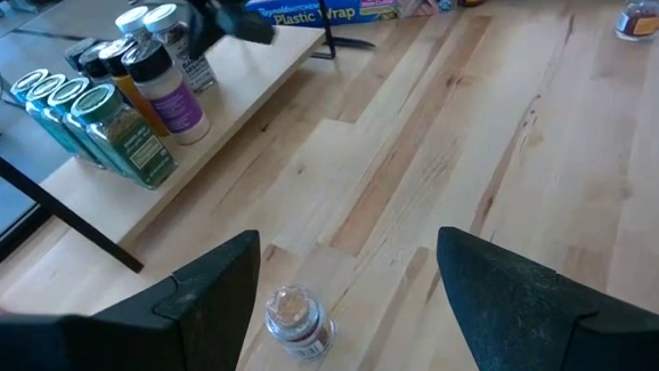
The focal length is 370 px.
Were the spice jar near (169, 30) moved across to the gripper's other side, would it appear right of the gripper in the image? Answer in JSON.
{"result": "yes"}
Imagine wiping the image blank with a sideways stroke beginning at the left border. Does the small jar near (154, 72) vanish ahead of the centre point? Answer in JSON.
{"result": "yes"}
